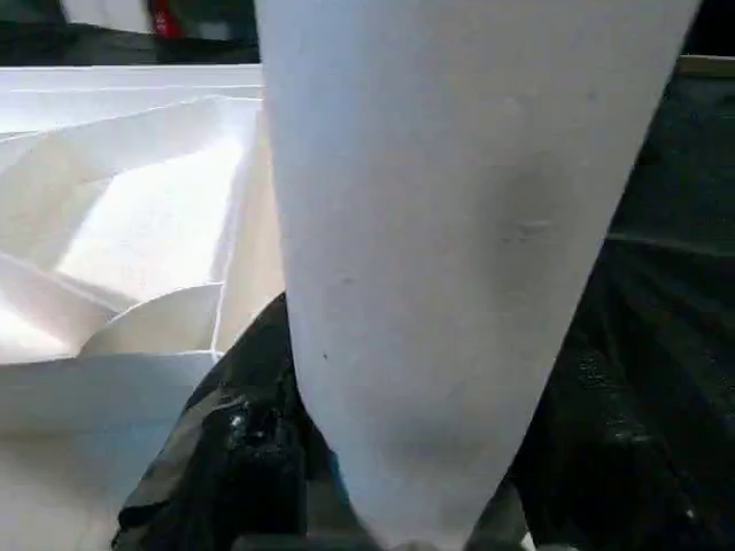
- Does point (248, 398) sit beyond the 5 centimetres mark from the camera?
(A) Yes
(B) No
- A
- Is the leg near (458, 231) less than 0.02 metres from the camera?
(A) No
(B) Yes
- A
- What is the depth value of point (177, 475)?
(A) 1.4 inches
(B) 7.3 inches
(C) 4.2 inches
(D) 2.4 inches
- D
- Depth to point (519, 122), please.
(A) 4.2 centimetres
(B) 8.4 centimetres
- A
